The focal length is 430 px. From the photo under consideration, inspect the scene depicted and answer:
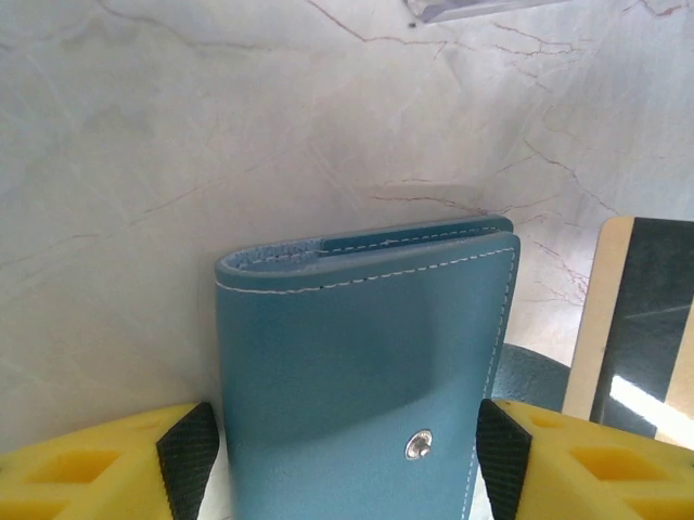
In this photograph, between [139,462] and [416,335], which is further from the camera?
[416,335]

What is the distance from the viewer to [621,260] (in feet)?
0.277

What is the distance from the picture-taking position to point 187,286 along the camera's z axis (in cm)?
8.0

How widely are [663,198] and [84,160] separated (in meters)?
0.198

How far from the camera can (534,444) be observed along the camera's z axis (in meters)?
0.068

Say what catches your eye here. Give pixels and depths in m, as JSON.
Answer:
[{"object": "card holder", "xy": [363, 369], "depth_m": 0.089}, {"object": "small metal snap stud", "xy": [418, 444], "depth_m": 0.107}, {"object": "gold card", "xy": [629, 326], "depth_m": 0.087}]

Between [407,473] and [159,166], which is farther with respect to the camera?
[407,473]

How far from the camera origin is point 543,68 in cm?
11.0

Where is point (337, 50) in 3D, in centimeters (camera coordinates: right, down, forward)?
(-0.1, -4.0, 8.0)

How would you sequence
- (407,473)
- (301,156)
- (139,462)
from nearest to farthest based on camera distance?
1. (139,462)
2. (301,156)
3. (407,473)

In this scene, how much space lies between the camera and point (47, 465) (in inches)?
2.49

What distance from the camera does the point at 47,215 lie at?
0.214 ft

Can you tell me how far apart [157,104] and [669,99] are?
16.7 cm

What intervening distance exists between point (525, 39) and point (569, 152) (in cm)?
4.0

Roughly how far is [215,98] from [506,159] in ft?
0.257

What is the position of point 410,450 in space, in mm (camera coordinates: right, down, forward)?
(17, 47, 106)

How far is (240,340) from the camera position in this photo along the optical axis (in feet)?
0.256

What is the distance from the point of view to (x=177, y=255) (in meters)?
0.078
